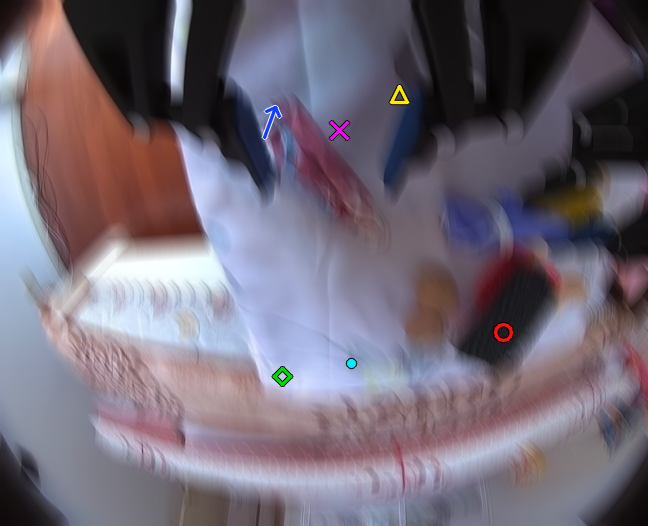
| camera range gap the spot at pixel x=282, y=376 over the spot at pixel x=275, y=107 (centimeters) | 14.9 |
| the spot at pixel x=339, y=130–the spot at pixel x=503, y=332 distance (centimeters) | 19.2 |
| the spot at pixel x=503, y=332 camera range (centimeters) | 15.7 |
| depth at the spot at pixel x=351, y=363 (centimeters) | 23.9 |
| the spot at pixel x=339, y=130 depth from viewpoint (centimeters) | 11.9 |
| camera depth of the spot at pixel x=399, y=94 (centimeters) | 10.7 |
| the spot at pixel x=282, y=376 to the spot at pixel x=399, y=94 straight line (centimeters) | 28.2 |
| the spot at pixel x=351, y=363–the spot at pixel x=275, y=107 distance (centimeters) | 23.5 |
